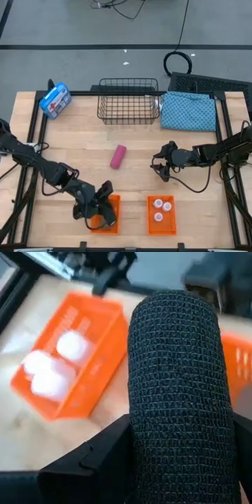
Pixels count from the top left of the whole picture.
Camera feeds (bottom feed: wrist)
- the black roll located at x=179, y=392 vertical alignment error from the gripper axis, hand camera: up by 2.2 cm
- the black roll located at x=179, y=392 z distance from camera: 8.4 cm
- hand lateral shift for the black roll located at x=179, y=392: left by 0.2 cm
